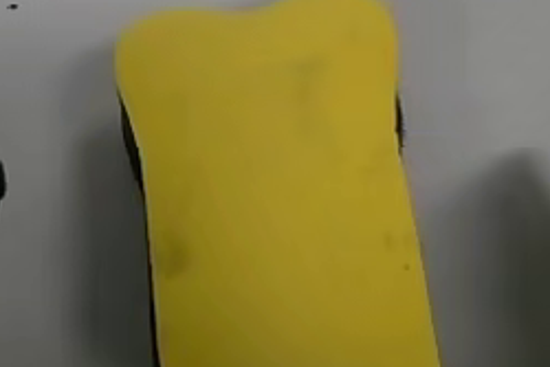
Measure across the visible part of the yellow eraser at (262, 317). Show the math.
Real span ≈ 2.7 cm
Edges: (154, 334), (426, 293)
Span in pixels = √((426 - 154)² + (334 - 293)²) = 275 px
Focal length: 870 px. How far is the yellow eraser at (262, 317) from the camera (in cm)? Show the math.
Depth = focal length × real span / span in pixels = 870 × 2.7 / 275 = 8.5 cm
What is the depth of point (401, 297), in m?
0.086
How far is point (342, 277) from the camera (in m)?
0.088
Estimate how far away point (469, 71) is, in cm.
11.7
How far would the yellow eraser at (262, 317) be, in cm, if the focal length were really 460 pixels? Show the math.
Depth = focal length × real span / span in pixels = 460 × 2.7 / 275 = 4.5 cm
